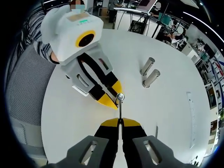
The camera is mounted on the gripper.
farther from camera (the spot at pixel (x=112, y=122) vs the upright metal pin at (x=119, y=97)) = The upright metal pin at (x=119, y=97)
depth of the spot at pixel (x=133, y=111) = 17.3 centimetres
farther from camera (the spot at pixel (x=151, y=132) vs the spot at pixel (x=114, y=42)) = The spot at pixel (x=114, y=42)
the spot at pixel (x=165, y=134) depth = 14.7 centimetres
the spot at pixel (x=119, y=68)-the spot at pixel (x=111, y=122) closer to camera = The spot at pixel (x=111, y=122)
